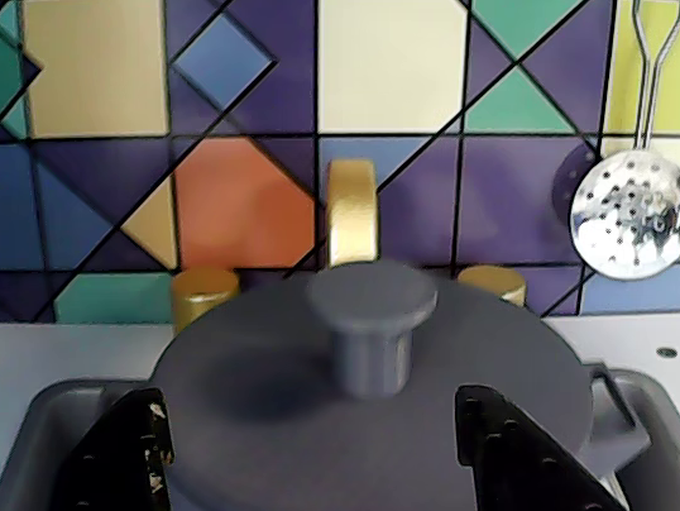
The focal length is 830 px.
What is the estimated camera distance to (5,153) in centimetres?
34.5

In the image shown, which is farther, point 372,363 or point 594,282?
point 594,282

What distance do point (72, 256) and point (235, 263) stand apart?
73 millimetres

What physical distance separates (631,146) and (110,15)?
219 millimetres

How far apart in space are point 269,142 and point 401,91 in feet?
0.19

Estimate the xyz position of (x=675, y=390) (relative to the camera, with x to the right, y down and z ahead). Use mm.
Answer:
(136, 55, 325)

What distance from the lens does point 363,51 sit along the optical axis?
32.1 centimetres

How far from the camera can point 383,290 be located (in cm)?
18.0

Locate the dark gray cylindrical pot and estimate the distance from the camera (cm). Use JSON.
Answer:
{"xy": [606, 407], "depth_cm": 20.4}

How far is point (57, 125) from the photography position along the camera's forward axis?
1.108 ft

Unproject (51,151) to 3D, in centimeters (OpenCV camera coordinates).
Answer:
(-12.0, -4.3, 34.3)

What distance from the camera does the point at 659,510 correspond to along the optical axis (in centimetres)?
28.6

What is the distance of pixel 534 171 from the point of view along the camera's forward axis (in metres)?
0.34

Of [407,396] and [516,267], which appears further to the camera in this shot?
[516,267]

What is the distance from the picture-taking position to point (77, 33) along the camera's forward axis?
1.053ft

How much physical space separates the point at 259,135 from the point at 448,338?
15.8cm

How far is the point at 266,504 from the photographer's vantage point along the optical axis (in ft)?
0.51

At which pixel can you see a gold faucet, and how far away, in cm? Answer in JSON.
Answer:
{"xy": [353, 213], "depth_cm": 26.6}
